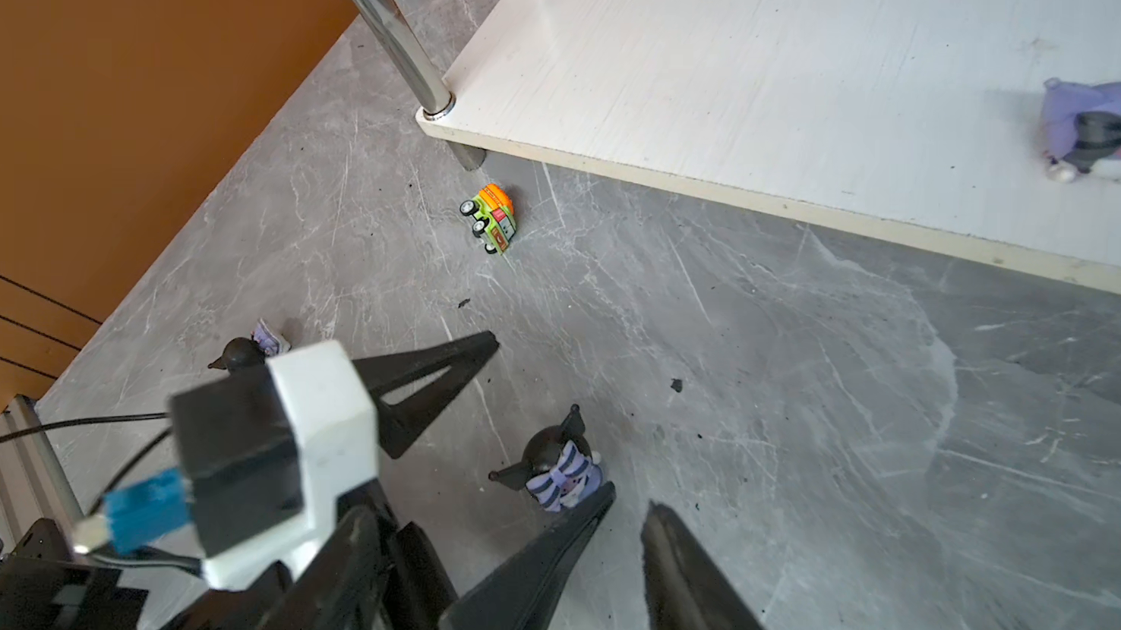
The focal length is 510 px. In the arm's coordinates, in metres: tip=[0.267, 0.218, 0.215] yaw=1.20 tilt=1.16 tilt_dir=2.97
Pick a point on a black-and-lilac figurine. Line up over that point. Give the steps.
Black-and-lilac figurine: pixel (554, 474)
Going straight down, the gripper lands at: (677, 608)
Gap right in the picture ~ -0.039 m
Gap up in the picture ~ 0.048 m
Picture right, in the arm's axes = (cos(yaw), sin(yaw)) = (cos(1.20), sin(1.20)) = (0.362, 0.932)
Picture up, in the arm's axes = (-sin(yaw), cos(yaw)) = (-0.932, 0.362)
Move = gap right * picture right + gap up * picture up = -0.039 * (0.362, 0.932) + 0.048 * (-0.932, 0.362) = (-0.059, -0.019) m
Target = tip + move = (0.267, 0.218) + (-0.059, -0.019) = (0.208, 0.199) m
Distance to move = sqrt((-0.059)**2 + (-0.019)**2) = 0.062 m
Lined up before moving (within 0.02 m)? 0.062 >= 0.02, so no
